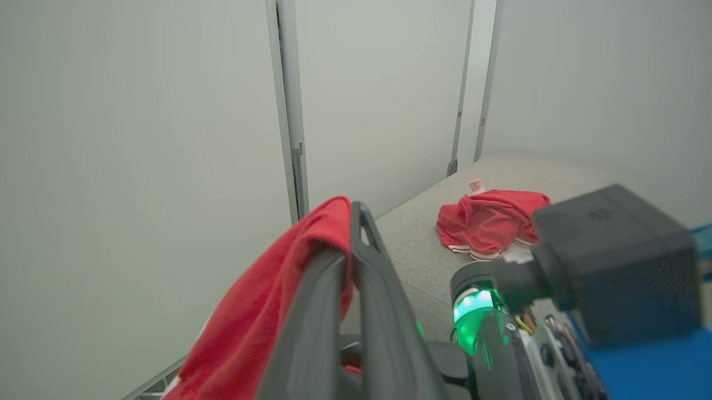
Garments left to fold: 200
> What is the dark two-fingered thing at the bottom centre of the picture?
A robot gripper
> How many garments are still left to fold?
There are 200 garments left to fold.
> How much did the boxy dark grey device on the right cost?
I can't tell its price from the photo.
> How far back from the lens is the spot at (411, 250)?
0.531 m
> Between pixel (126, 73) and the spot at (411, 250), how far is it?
0.591 m
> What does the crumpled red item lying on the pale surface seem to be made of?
Soft fabric
